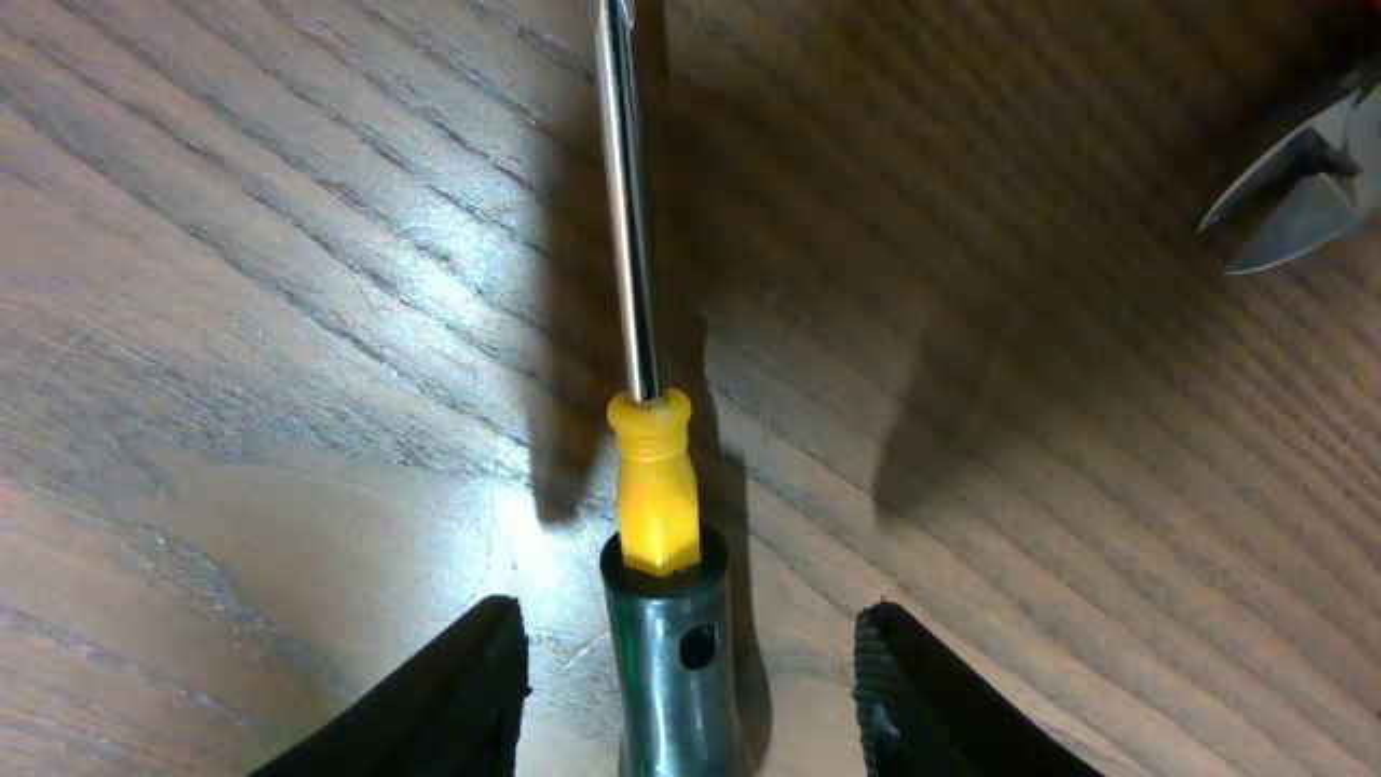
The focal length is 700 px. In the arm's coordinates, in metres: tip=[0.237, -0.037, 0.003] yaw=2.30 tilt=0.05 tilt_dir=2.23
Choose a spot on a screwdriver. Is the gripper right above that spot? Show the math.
Screwdriver: at (663, 560)
Going straight down, the gripper lands at: (687, 638)
Gap right in the picture ≈ -0.002 m
Gap up in the picture ≈ 0.011 m
Picture right, in the arm's axes = (cos(yaw), sin(yaw)) = (cos(2.30), sin(2.30)) = (-0.666, 0.746)
Picture up, in the arm's axes = (-sin(yaw), cos(yaw)) = (-0.746, -0.666)
Move = gap right * picture right + gap up * picture up = -0.002 * (-0.666, 0.746) + 0.011 * (-0.746, -0.666) = (-0.007, -0.009) m
New position = tip + move = (0.237, -0.037) + (-0.007, -0.009) = (0.230, -0.046) m
Distance to move = sqrt((-0.007)^2 + (-0.009)^2) = 0.011 m
Lined up (within 0.02 m)? 0.011 < 0.02, so yes
